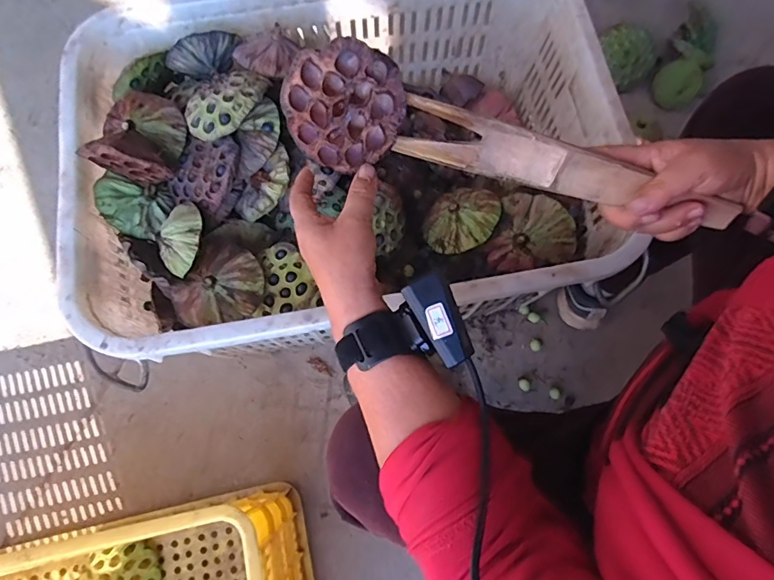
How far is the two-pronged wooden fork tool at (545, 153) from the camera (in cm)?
39.9
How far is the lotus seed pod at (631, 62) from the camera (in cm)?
100.5
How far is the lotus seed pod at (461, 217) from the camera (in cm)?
71.7
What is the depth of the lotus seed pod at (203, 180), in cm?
62.2
